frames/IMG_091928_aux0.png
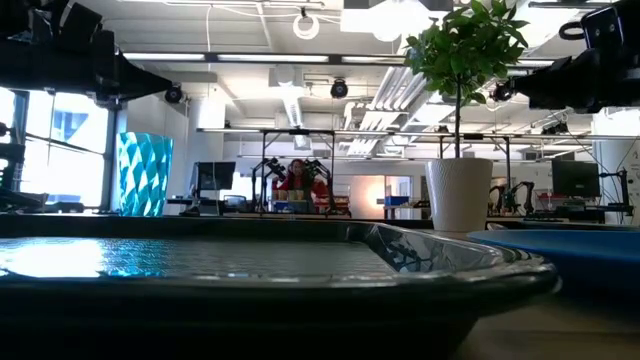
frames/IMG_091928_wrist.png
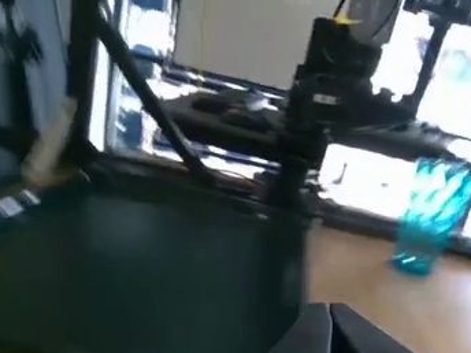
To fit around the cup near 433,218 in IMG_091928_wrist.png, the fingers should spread 0.076 m.
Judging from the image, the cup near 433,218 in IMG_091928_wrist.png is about 0.171 m long.
